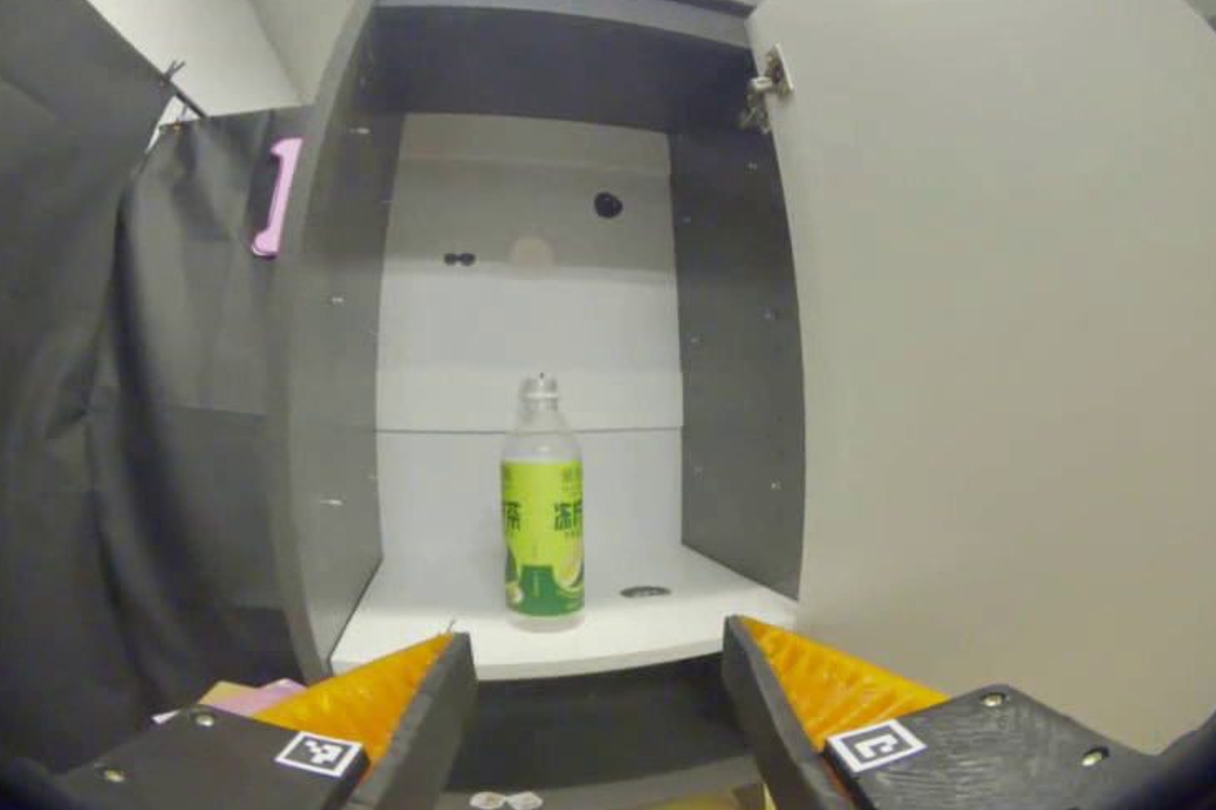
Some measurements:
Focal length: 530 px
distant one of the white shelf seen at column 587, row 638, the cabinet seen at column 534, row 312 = The cabinet.
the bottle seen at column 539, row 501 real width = 6 cm.
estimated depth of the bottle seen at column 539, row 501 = 37 cm.
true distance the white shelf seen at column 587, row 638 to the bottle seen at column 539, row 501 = 13 cm.
